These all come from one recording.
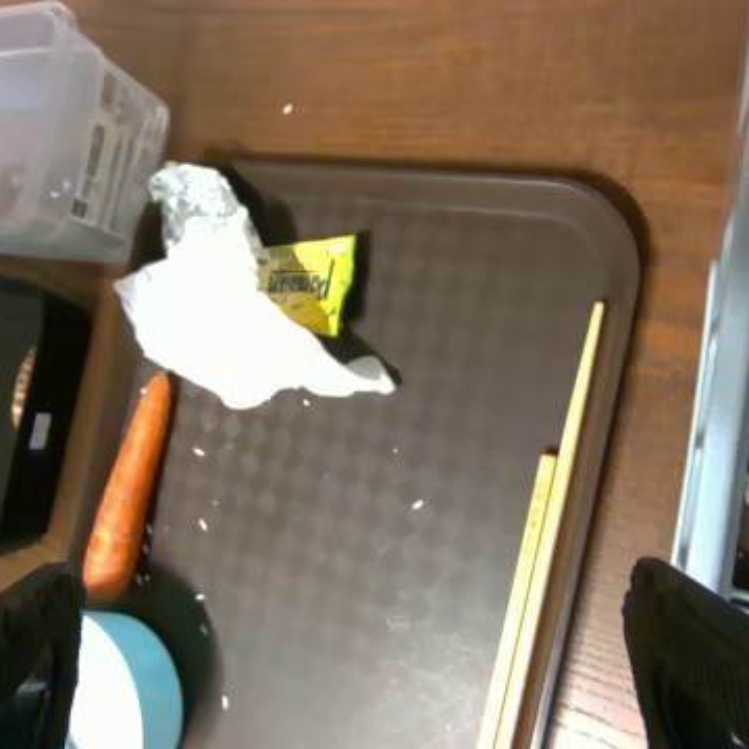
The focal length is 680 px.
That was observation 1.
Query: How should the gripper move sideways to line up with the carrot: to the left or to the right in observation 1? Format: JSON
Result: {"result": "left"}
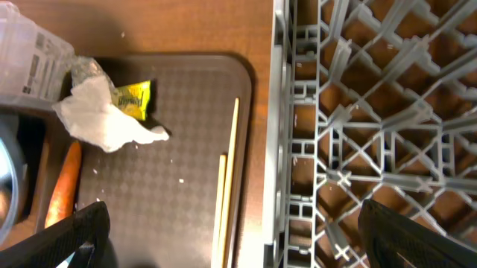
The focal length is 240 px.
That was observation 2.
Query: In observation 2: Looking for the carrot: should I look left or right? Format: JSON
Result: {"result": "left"}
